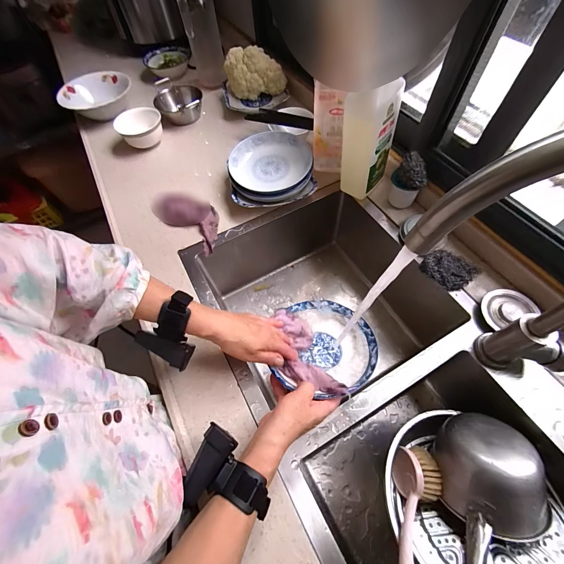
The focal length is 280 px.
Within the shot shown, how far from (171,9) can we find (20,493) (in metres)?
1.210

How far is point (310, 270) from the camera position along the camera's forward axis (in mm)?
735

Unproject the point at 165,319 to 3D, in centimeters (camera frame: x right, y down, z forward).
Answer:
(-14.9, 4.8, 35.5)

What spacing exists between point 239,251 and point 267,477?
1.423 ft

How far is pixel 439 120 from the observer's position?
0.494 m

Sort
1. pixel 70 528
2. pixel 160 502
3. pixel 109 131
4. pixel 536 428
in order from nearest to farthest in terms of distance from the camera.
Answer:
pixel 70 528 → pixel 160 502 → pixel 536 428 → pixel 109 131

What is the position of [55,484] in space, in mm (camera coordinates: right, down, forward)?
(-145, 129, 178)

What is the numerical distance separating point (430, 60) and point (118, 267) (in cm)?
66.9

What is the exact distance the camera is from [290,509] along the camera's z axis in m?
0.346

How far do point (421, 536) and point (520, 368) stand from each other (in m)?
0.281

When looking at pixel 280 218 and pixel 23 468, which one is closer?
pixel 23 468

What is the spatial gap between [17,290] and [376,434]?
585 mm

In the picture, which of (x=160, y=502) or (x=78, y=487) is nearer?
(x=78, y=487)

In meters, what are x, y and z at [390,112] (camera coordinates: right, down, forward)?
(0.179, -0.280, 0.459)

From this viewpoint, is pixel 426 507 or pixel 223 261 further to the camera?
pixel 223 261

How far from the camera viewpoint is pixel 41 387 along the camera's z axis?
20.9 cm

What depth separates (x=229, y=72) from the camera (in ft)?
2.455

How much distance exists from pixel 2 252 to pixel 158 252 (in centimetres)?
30.4

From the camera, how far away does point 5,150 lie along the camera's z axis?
117.4cm

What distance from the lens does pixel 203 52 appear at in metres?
0.865

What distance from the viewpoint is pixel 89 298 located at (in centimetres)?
31.5

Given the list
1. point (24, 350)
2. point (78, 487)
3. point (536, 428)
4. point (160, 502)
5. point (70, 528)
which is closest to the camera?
point (70, 528)

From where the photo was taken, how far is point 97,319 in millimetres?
323
